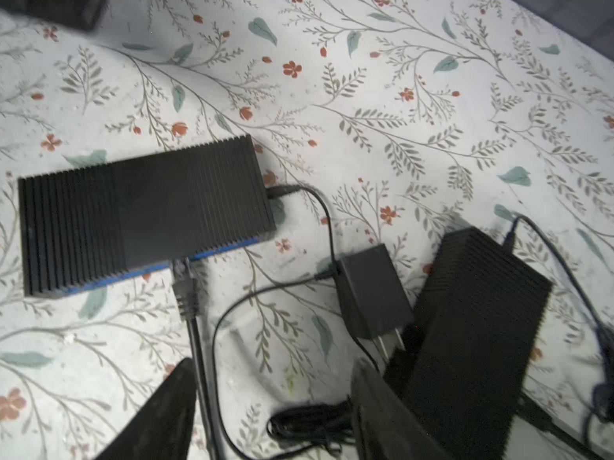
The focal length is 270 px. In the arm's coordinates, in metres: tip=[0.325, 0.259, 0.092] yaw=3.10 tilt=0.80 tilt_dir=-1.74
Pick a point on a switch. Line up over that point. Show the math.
Switch: at (144, 216)
Where the gripper would land: (255, 347)
Offset right in the image ≈ -0.069 m
Offset up in the image ≈ 0.071 m
Image right, in the arm's axes = (cos(yaw), sin(yaw)) = (cos(3.10), sin(3.10)) = (-0.999, 0.042)
Image up, in the arm's axes = (-sin(yaw), cos(yaw)) = (-0.042, -0.999)
Move = offset right * image right + offset up * image up = -0.069 * (-0.999, 0.042) + 0.071 * (-0.042, -0.999) = (0.066, -0.074) m
Target = tip + move = (0.325, 0.259) + (0.066, -0.074) = (0.391, 0.185) m
Distance to move = sqrt(0.066^2 + (-0.074)^2) = 0.099 m
Lined up to begin with (within 0.02 m)? 0.099 >= 0.02, so no
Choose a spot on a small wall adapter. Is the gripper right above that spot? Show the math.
Small wall adapter: at (372, 293)
Where the gripper would land: (255, 347)
Offset right in the image ≈ 0.070 m
Offset up in the image ≈ 0.030 m
Image right, in the arm's axes = (cos(yaw), sin(yaw)) = (cos(3.10), sin(3.10)) = (-0.999, 0.042)
Image up, in the arm's axes = (-sin(yaw), cos(yaw)) = (-0.042, -0.999)
Move = offset right * image right + offset up * image up = 0.070 * (-0.999, 0.042) + 0.030 * (-0.042, -0.999) = (-0.071, -0.027) m
Target = tip + move = (0.325, 0.259) + (-0.071, -0.027) = (0.254, 0.232) m
Distance to move = sqrt((-0.071)^2 + (-0.027)^2) = 0.076 m
Lined up (within 0.02 m)? 0.076 >= 0.02, so no
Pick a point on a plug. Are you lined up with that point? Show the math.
Plug: at (184, 285)
Where the gripper would land: (255, 347)
Offset right in the image ≈ -0.044 m
Offset up in the image ≈ 0.034 m
Image right, in the arm's axes = (cos(yaw), sin(yaw)) = (cos(3.10), sin(3.10)) = (-0.999, 0.042)
Image up, in the arm's axes = (-sin(yaw), cos(yaw)) = (-0.042, -0.999)
Move = offset right * image right + offset up * image up = -0.044 * (-0.999, 0.042) + 0.034 * (-0.042, -0.999) = (0.043, -0.036) m
Target = tip + move = (0.325, 0.259) + (0.043, -0.036) = (0.368, 0.223) m
Distance to move = sqrt(0.043^2 + (-0.036)^2) = 0.056 m
Lined up (within 0.02 m)? 0.056 >= 0.02, so no
